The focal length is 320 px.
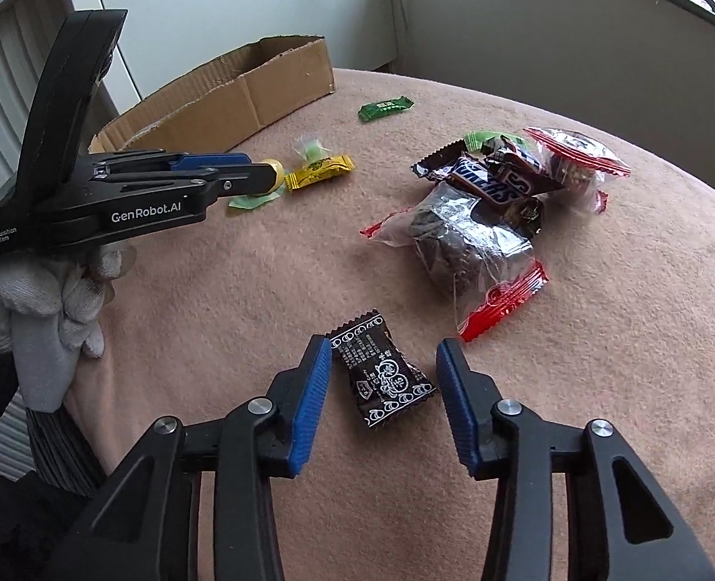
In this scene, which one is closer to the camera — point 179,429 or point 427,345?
point 179,429

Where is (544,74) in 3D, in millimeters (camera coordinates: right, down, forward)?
(382, -442, 472)

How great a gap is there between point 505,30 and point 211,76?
57.3 cm

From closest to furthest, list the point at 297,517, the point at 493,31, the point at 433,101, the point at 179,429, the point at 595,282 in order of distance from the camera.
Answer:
the point at 179,429, the point at 297,517, the point at 595,282, the point at 433,101, the point at 493,31

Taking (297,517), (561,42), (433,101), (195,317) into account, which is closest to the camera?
(297,517)

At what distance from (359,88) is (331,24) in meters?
0.382

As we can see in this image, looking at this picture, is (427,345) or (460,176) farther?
(460,176)

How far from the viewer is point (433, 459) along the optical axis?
0.107 metres

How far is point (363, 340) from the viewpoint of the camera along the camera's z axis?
0.426 feet

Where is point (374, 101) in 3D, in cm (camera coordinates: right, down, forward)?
(1.4, -17.4, 26.4)

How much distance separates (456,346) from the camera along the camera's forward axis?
0.107 m

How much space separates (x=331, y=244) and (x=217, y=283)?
0.227 ft

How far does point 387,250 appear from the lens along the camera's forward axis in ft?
0.546

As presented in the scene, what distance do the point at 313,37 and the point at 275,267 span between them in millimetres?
266

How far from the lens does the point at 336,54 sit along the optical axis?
0.539 metres

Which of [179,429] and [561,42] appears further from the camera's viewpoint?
[561,42]

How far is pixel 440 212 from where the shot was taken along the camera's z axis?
139 mm

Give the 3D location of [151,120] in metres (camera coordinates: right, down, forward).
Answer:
(-0.263, -0.203, 0.301)

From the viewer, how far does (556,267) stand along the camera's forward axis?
5.57 inches

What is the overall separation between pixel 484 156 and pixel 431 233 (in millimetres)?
105

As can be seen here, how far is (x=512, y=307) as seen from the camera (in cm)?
12.7

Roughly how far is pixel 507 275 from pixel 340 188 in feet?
0.396

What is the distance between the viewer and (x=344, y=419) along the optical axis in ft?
0.399
